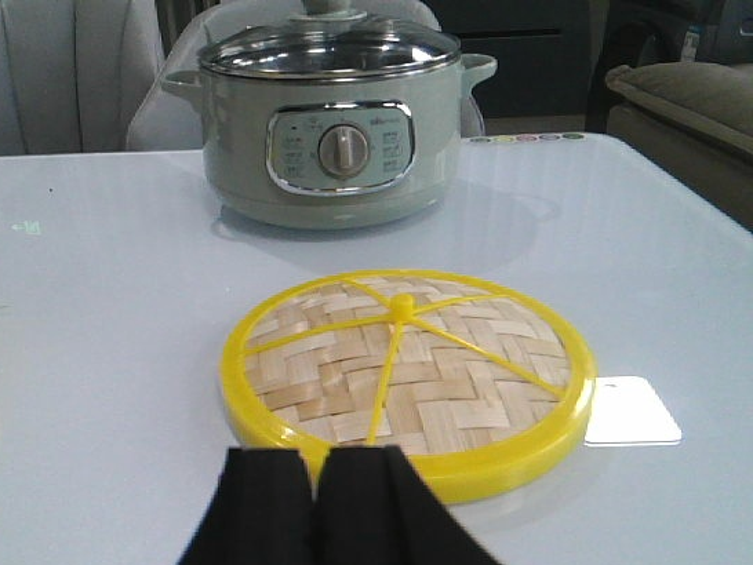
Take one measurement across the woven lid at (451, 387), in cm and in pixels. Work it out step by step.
True size ≈ 21.0 cm
Opposite edges: (228, 343), (588, 415)
Size in the image = √((588 - 228)² + (415 - 343)²) = 367 px
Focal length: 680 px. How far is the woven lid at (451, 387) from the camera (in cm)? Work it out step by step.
Distance = focal length × true size / size in the image = 680 × 21.0 / 367 = 38.9 cm
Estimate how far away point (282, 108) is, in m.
0.539
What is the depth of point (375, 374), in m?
0.369
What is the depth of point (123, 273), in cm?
56.5
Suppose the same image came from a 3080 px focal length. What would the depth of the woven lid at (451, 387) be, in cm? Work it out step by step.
Distance = focal length × true size / size in the image = 3080 × 21.0 / 367 = 176.2 cm
